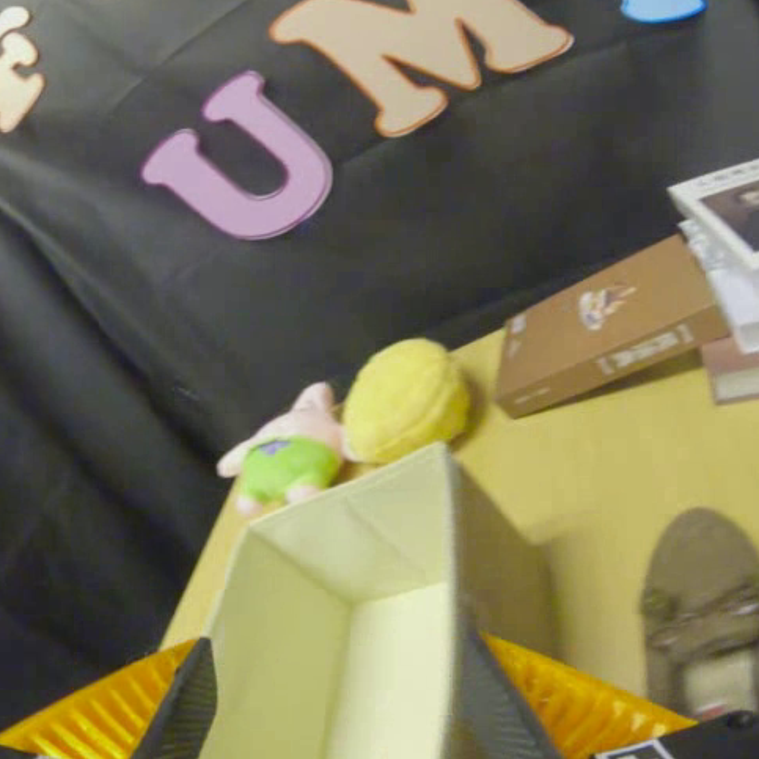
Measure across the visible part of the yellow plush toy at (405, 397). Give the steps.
Physical size ≈ 16.4 cm
Endpoints: (341, 422), (462, 376)
Size in the image = √((462 - 341)² + (422 - 376)²) = 129 px
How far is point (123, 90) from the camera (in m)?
0.656
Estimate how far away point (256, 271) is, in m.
0.913
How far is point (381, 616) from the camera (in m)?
0.468
